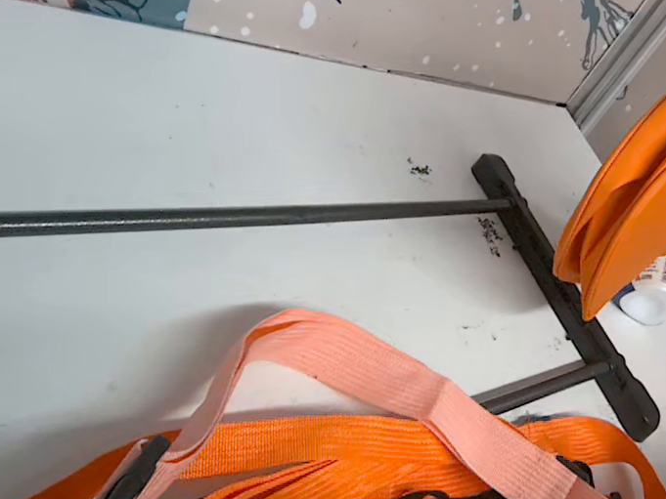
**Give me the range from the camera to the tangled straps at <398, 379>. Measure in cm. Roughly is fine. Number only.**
46

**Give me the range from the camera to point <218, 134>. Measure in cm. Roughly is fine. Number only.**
58

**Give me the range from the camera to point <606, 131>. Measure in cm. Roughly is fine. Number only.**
92

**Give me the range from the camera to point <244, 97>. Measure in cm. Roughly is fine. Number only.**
62

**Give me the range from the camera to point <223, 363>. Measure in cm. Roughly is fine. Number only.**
45

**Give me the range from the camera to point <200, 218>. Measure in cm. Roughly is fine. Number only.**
51

